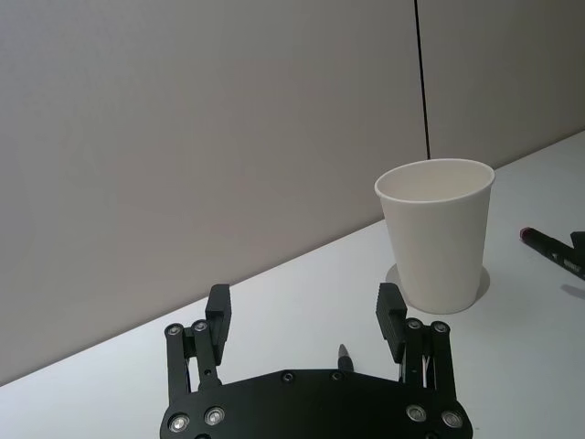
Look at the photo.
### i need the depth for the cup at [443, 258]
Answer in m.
0.272 meters.

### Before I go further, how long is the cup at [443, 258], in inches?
5.2 inches.

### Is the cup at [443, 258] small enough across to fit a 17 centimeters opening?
Yes.

